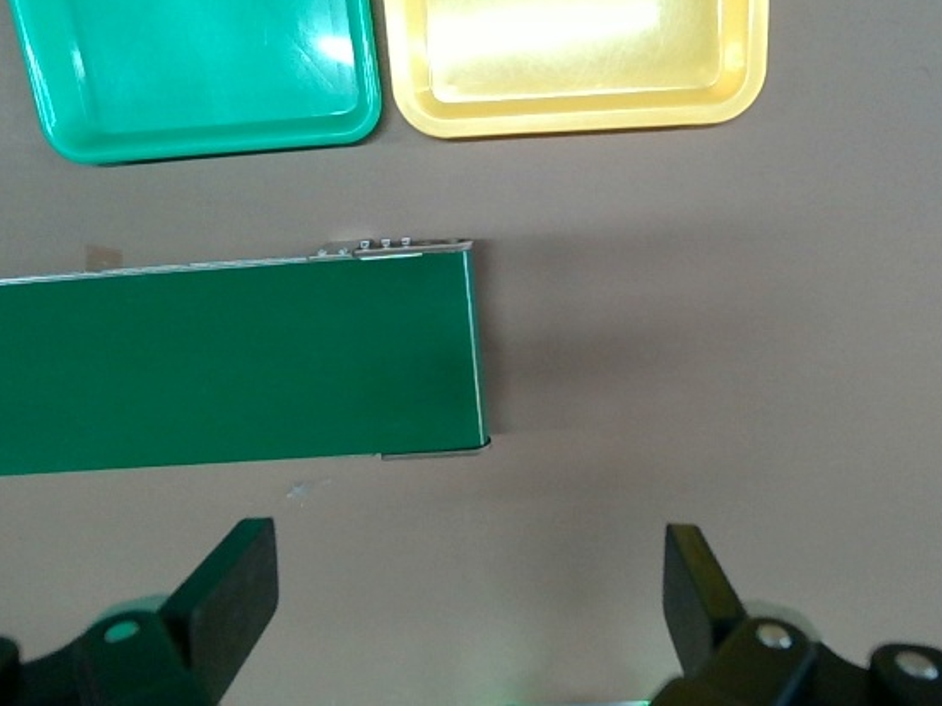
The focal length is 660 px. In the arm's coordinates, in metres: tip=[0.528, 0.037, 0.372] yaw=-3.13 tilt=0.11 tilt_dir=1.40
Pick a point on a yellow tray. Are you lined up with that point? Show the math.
Yellow tray: pixel (570, 7)
Where the gripper would land: (511, 268)
Gap right in the picture ≈ 0.044 m
Gap up in the picture ≈ 0.195 m
Picture right, in the arm's axes = (cos(yaw), sin(yaw)) = (cos(-3.13), sin(-3.13)) = (-1.000, -0.012)
Picture up, in the arm's axes = (-sin(yaw), cos(yaw)) = (0.012, -1.000)
Move = gap right * picture right + gap up * picture up = 0.044 * (-1.000, -0.012) + 0.195 * (0.012, -1.000) = (-0.042, -0.196) m
Goal = tip + move = (0.528, 0.037) + (-0.042, -0.196) = (0.486, -0.159) m
Distance to move = sqrt((-0.042)^2 + (-0.196)^2) = 0.200 m
Lined up (within 0.02 m)? 0.200 >= 0.02, so no
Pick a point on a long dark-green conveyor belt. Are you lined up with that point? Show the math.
Long dark-green conveyor belt: pixel (228, 364)
Where the gripper would land: (511, 268)
Gap right in the picture ≈ -0.205 m
Gap up in the picture ≈ -0.057 m
Picture right, in the arm's axes = (cos(yaw), sin(yaw)) = (cos(-3.13), sin(-3.13)) = (-1.000, -0.012)
Picture up, in the arm's axes = (-sin(yaw), cos(yaw)) = (0.012, -1.000)
Move = gap right * picture right + gap up * picture up = -0.205 * (-1.000, -0.012) + (-0.057) * (0.012, -1.000) = (0.204, 0.059) m
Goal = tip + move = (0.528, 0.037) + (0.204, 0.059) = (0.732, 0.096) m
Distance to move = sqrt(0.204^2 + 0.059^2) = 0.212 m
Lined up (within 0.02 m)? 0.212 >= 0.02, so no
